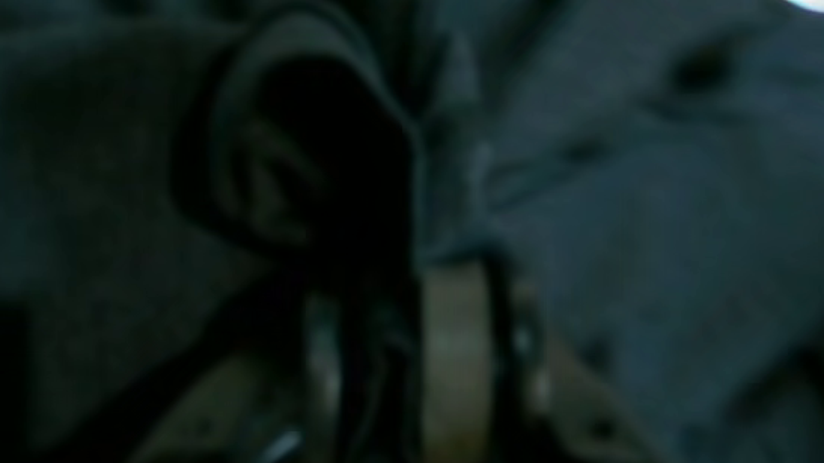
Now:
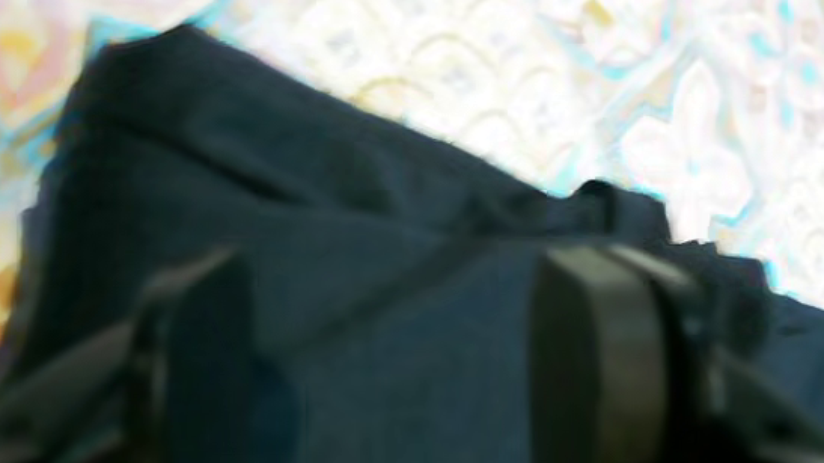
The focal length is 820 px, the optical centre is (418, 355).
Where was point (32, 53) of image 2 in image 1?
out of view
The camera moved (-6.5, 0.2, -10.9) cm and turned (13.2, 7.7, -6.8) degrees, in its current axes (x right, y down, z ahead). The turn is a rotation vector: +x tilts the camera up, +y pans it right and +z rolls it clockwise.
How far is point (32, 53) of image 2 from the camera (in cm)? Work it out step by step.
Match in image 1: out of view, so can't triangulate
Estimated depth ~ 18.7 cm
